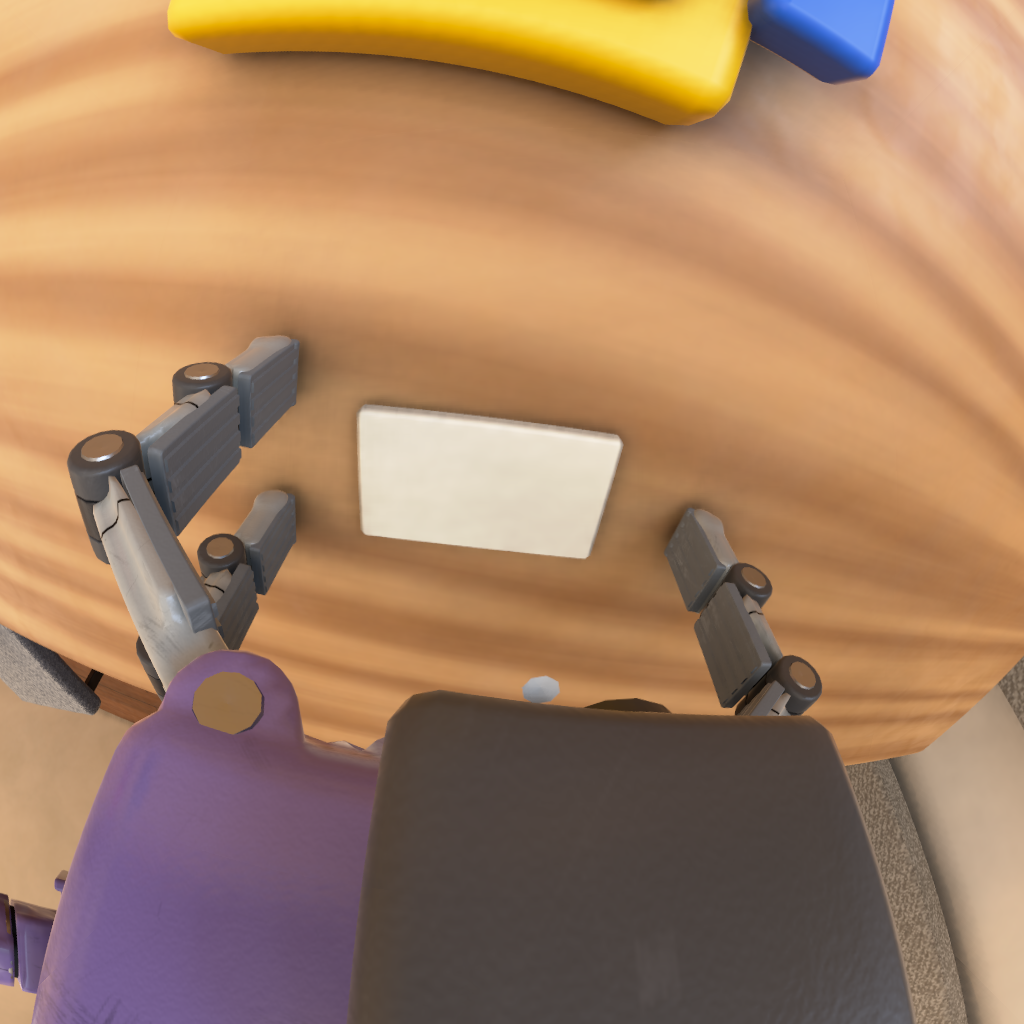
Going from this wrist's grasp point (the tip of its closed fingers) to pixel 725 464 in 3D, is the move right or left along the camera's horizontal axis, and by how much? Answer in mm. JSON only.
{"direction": "right", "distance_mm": 77}

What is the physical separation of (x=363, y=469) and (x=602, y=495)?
0.246 feet

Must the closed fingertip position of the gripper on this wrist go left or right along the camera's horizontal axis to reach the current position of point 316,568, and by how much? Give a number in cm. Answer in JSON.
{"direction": "left", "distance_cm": 7.0}

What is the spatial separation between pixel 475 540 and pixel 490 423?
43mm

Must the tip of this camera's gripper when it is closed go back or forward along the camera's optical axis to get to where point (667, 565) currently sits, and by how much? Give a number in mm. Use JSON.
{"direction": "forward", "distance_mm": 24}

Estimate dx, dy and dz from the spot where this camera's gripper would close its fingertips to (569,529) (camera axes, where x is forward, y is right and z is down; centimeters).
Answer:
(0.6, 2.5, 1.3)

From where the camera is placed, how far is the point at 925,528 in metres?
0.17

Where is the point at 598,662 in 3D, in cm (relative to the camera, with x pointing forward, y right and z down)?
(21.3, 3.9, 6.8)

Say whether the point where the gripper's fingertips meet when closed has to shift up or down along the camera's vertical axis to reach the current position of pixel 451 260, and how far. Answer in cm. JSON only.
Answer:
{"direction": "up", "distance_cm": 5.9}

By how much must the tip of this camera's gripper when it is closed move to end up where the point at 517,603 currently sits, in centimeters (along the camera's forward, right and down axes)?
(3.5, 0.8, 4.3)

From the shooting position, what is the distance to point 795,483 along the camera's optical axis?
157 mm

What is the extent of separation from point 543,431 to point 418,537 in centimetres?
5.6

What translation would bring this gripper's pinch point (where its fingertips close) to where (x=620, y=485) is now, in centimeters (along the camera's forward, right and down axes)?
(0.4, 4.2, -0.2)

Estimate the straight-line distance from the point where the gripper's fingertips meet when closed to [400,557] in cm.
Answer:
4.7

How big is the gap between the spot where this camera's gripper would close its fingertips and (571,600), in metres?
0.06

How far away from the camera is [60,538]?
0.17m

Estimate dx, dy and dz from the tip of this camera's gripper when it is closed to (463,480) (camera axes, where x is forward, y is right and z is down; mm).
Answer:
(-5, -9, -3)

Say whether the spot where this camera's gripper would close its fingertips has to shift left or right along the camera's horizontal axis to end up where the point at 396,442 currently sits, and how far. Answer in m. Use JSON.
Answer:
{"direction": "left", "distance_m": 0.028}

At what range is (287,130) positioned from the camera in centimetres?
9.2

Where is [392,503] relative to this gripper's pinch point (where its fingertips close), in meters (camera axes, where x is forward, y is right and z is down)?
(0.000, -0.032, 0.004)
